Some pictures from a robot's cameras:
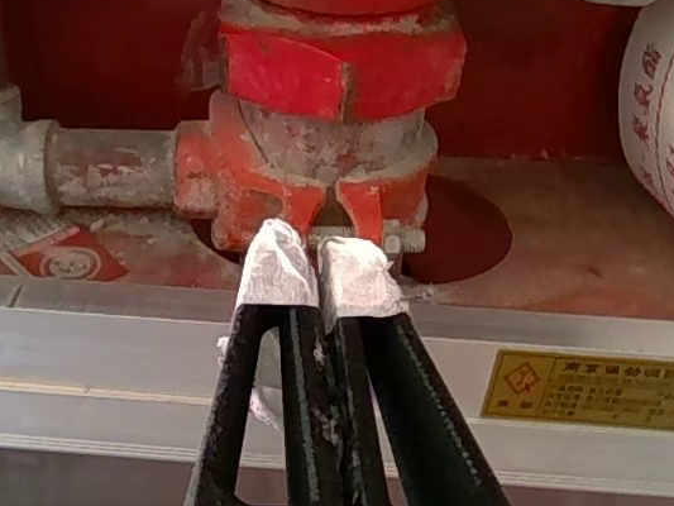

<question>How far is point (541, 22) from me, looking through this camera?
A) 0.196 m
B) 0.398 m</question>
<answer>B</answer>
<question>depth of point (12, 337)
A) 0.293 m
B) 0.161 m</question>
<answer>A</answer>
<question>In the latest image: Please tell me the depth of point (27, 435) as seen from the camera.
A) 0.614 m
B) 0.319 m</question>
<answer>B</answer>
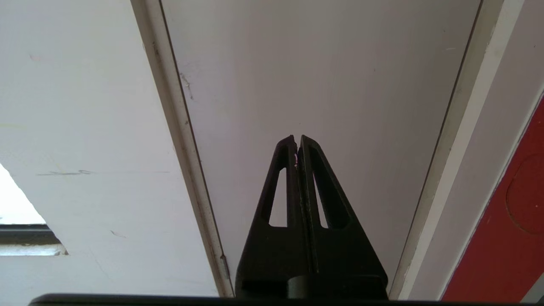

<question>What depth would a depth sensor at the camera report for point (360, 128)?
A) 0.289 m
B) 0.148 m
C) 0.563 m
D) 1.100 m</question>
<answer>C</answer>
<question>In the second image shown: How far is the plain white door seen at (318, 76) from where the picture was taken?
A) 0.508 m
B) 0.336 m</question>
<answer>A</answer>
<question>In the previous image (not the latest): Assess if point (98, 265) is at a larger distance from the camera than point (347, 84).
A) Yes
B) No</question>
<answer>A</answer>
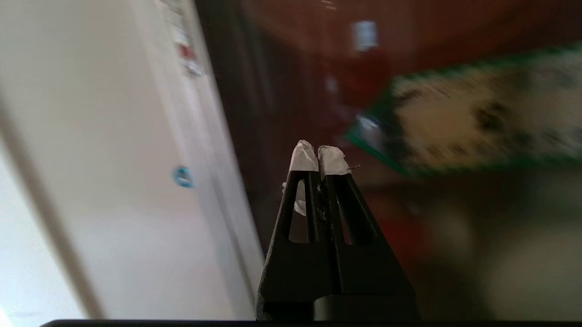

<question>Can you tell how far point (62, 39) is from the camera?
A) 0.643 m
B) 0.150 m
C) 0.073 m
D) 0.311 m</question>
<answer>A</answer>
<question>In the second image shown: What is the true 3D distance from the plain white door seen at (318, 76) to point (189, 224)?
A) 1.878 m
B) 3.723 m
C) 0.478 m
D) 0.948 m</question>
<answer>C</answer>
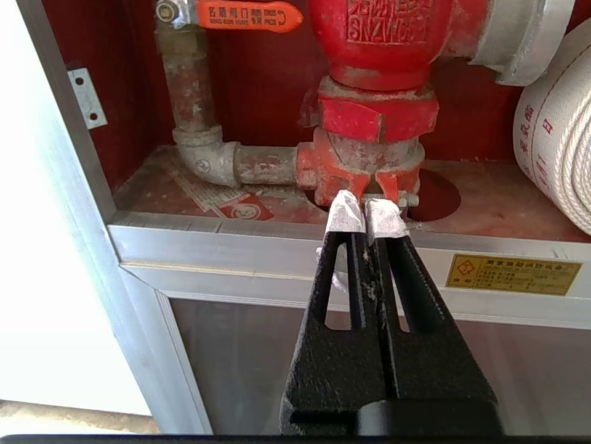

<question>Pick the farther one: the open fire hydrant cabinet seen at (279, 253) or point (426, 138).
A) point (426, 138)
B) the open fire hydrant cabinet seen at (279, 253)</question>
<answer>A</answer>
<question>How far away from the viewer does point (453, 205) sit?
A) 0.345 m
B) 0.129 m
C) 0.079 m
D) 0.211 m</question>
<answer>A</answer>
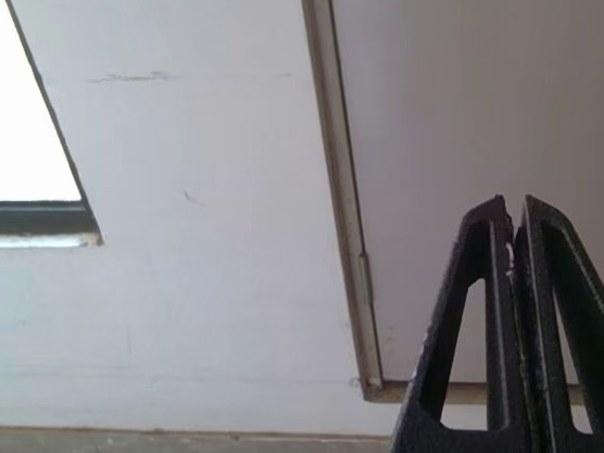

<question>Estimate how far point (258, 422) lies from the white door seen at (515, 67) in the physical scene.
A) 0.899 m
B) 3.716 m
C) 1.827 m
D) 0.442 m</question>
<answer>A</answer>
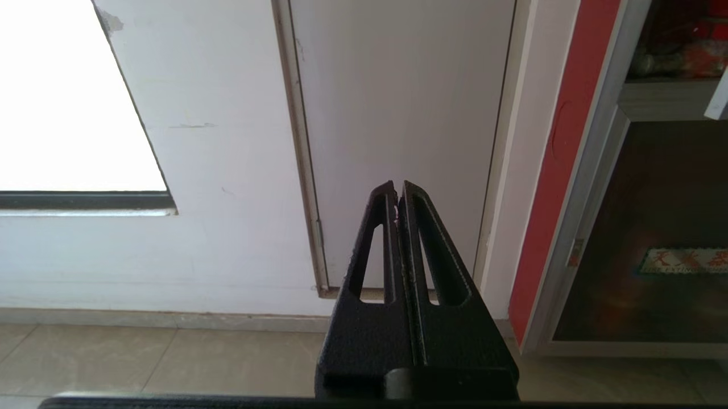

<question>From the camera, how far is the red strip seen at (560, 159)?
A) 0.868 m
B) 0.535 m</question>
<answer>A</answer>
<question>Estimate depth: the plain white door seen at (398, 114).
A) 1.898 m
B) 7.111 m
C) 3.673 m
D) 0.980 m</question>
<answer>D</answer>
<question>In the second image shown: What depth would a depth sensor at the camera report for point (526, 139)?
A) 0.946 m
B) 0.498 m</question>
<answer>B</answer>
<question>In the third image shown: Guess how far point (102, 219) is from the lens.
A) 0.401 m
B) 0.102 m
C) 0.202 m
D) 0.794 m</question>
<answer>D</answer>
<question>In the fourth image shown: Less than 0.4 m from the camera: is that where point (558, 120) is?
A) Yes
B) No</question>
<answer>A</answer>
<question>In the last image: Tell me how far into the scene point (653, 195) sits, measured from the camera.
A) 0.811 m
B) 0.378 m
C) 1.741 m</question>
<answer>A</answer>
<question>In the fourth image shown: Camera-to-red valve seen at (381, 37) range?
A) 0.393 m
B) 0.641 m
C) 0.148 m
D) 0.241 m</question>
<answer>D</answer>
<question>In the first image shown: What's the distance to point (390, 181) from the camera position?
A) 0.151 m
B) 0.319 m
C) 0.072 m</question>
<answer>B</answer>
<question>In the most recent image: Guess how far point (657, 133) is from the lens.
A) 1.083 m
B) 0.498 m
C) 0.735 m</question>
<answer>C</answer>
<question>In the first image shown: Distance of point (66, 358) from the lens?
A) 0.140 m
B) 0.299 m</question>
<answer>B</answer>
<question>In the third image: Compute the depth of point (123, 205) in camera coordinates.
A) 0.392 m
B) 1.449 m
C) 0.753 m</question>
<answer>C</answer>
